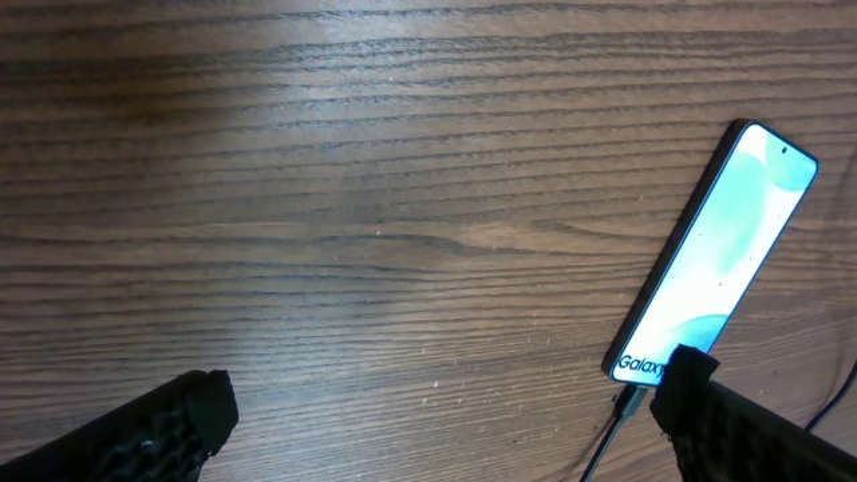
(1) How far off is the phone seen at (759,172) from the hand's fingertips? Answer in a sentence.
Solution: The fingertips are 233 mm from the phone.
